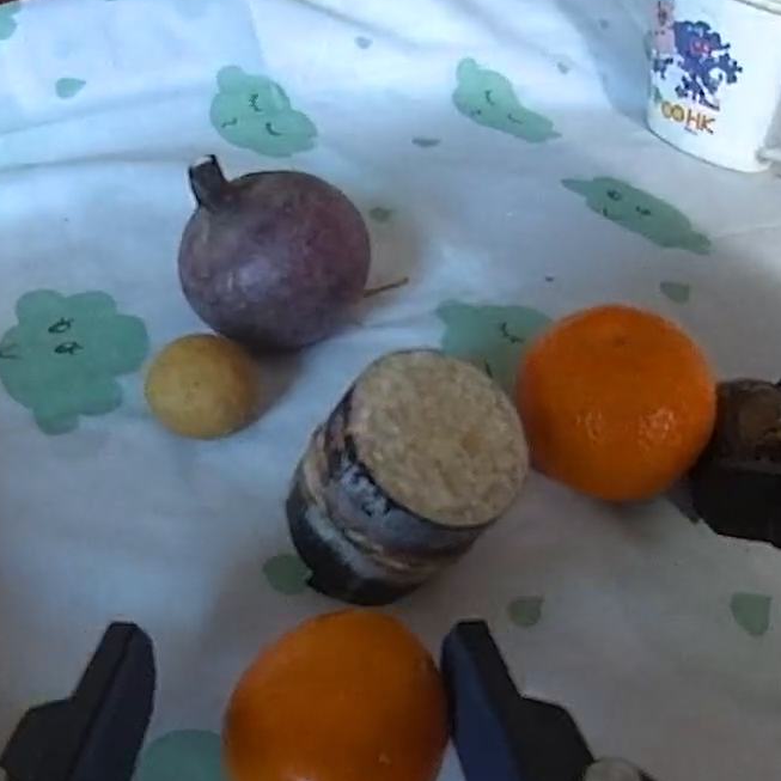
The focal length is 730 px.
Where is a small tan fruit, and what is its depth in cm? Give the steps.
Pixel: (199, 385)
Edge pixels: (145, 386), (258, 386)
Size in the image = 258 - 145 = 113 px
Real size: about 2.7 cm
Depth = focal length * real size / size in the image = 730 * 2.7 / 113 = 17.4 cm
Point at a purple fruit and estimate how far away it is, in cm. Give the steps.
Pixel: (272, 261)
Edge pixels: (181, 245), (367, 276)
Size in the image = sqrt((367 - 181)^2 + (276 - 245)^2) = 189 px
Real size: about 4.9 cm
Depth = focal length * real size / size in the image = 730 * 4.9 / 189 = 18.9 cm
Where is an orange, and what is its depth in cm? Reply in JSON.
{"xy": [339, 714], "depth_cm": 10.0}
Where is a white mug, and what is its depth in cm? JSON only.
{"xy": [737, 44], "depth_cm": 25.4}
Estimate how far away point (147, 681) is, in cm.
11.0
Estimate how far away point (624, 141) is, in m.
0.315
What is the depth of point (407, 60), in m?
0.323
